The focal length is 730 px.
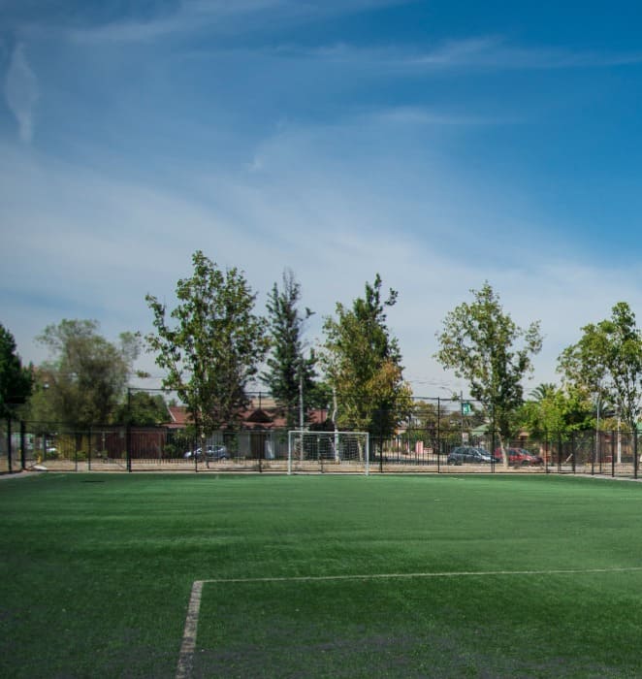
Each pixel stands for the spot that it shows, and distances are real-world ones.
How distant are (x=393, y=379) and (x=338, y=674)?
4401 cm

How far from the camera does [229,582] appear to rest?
714cm

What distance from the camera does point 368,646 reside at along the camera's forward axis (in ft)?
17.2

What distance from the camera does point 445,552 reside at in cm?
898

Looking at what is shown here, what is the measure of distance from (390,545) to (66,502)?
8412mm

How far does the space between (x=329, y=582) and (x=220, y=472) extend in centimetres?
2635

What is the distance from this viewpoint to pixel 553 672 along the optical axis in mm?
4785

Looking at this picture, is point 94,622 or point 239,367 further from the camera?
point 239,367

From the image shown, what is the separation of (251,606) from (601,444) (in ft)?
107

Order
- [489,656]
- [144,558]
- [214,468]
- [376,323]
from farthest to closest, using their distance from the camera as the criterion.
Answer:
[376,323] > [214,468] > [144,558] > [489,656]

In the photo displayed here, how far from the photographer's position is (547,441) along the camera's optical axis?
35.8 m

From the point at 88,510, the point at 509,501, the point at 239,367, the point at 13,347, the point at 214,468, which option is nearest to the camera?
the point at 88,510

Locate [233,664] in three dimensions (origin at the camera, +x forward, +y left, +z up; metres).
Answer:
(4.82, 0.58, -2.15)

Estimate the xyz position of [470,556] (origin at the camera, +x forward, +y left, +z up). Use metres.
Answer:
(8.73, -1.79, -2.59)

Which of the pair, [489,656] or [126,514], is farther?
[126,514]

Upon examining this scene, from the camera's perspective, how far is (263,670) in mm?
4723

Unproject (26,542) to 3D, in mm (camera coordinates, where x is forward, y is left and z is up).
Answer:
(9367, 3782, -2611)

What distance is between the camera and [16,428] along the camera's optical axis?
3978cm

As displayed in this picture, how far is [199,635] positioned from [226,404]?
118 ft

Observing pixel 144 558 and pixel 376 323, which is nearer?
pixel 144 558

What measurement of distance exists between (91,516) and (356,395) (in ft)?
116

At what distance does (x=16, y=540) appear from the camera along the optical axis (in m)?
9.52

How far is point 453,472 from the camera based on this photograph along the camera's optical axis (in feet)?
116
